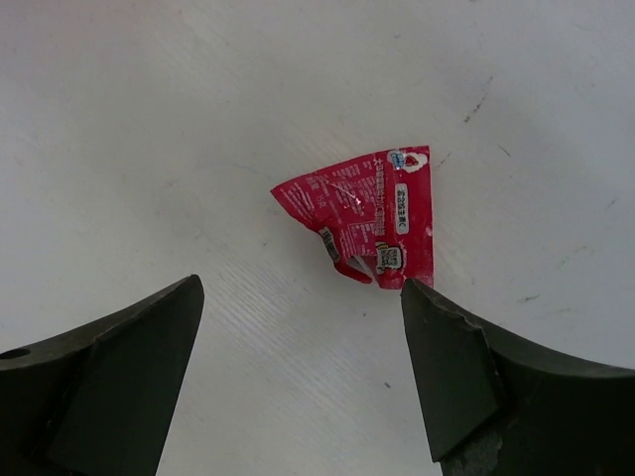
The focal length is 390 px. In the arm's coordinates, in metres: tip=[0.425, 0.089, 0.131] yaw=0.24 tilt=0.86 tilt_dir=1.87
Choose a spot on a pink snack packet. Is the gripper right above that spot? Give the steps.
Pink snack packet: pixel (367, 203)
Where the gripper would land: (318, 263)
Offset right in the image ~ 0.030 m
Offset up in the image ~ 0.039 m
Image right, in the arm's axes = (cos(yaw), sin(yaw)) = (cos(0.24), sin(0.24)) = (0.971, 0.238)
Image up, in the arm's axes = (-sin(yaw), cos(yaw)) = (-0.238, 0.971)
Move = offset right * image right + offset up * image up = 0.030 * (0.971, 0.238) + 0.039 * (-0.238, 0.971) = (0.020, 0.045) m
Target = tip + move = (0.425, 0.089) + (0.020, 0.045) = (0.445, 0.134) m
Distance to move = sqrt(0.020**2 + 0.045**2) = 0.049 m
Lined up (within 0.02 m)? 0.049 >= 0.02, so no
